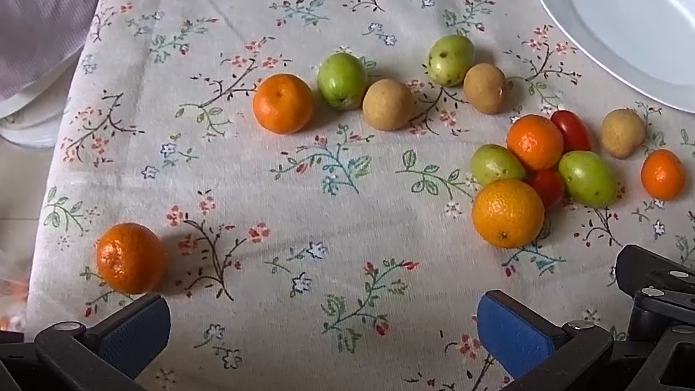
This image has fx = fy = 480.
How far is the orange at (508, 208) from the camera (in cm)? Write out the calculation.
Actual size: about 3.3 cm
Opposite edges: (508, 178), (508, 248)
Apparent size = 248 - 178 = 70 px
Distance from the camera = focal length * actual size / apparent size = 480 * 3.3 / 70 = 22.6 cm
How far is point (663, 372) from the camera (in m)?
0.068
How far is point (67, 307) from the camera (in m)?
0.211
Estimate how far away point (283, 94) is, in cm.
24.9
